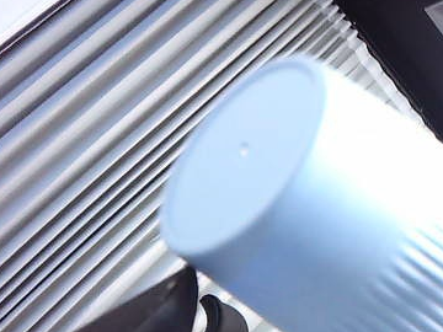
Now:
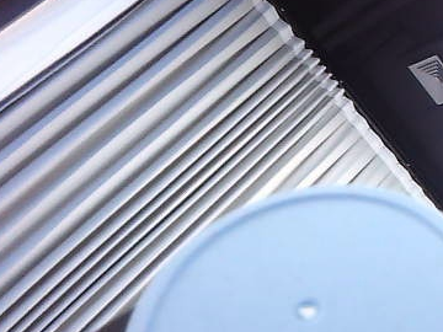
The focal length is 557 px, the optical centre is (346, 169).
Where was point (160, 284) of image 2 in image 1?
moved
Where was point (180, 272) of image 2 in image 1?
moved
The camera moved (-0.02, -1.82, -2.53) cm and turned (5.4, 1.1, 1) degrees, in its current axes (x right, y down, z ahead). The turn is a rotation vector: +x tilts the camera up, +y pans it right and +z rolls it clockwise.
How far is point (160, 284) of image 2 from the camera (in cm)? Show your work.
In image 1: it moved, so can't triangulate
Estimated depth ≈ 9.3 cm
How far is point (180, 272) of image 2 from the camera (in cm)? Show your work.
In image 1: it moved, so can't triangulate
Estimated depth ≈ 9.6 cm
